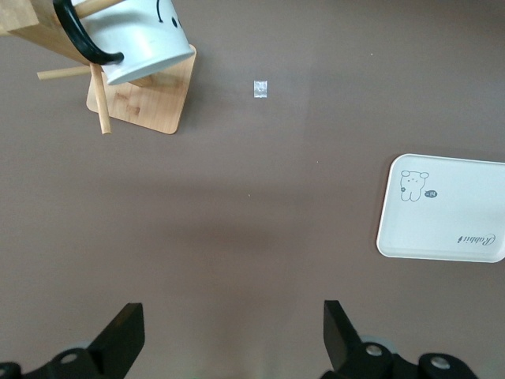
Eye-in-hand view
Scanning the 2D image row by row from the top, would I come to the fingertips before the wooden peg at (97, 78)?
No.
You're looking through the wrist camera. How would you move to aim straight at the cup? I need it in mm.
That's 97 millimetres left and 191 millimetres up.
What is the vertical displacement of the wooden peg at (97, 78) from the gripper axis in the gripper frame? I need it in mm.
Jog 170 millimetres up.
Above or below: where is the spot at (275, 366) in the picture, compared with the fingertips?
In the picture, the spot at (275, 366) is below the fingertips.
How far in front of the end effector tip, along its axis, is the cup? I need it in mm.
Something like 127 millimetres.
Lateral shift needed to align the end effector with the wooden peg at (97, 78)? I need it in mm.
158 millimetres left or so.
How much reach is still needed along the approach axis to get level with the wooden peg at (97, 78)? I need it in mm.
175 millimetres from the fingertips.
